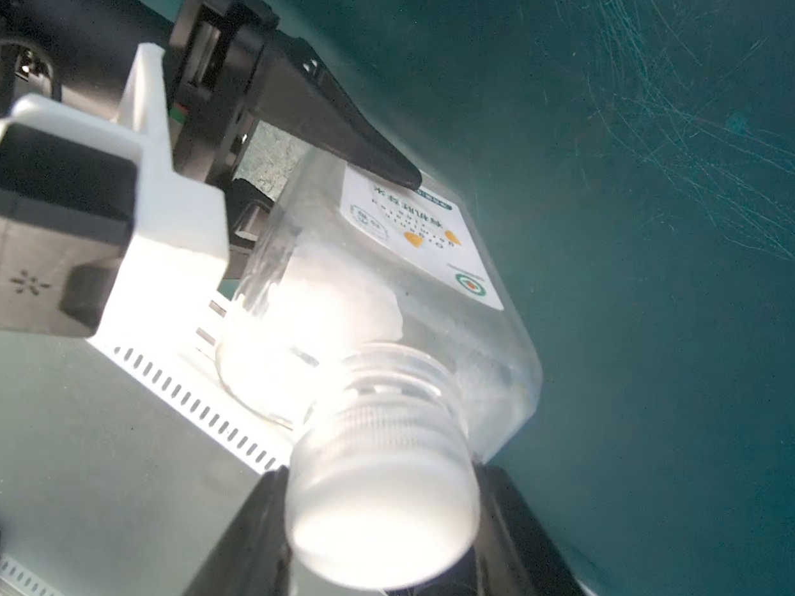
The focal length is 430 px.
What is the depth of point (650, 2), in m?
0.263
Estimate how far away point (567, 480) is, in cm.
37.1
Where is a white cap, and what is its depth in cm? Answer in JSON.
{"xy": [381, 492], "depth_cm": 7.6}
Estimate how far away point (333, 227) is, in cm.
11.3
